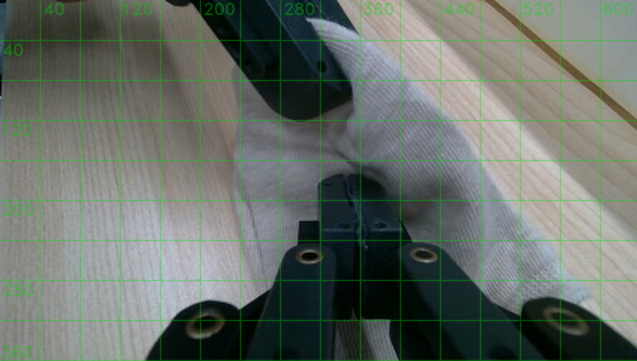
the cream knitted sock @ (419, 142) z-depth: 7.2 cm
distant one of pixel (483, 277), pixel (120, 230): pixel (120, 230)
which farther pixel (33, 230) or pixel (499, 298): pixel (33, 230)
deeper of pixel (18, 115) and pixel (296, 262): pixel (18, 115)
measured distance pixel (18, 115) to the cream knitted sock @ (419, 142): 16.7 cm
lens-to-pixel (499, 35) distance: 16.6 cm
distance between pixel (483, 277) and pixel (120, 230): 11.7 cm
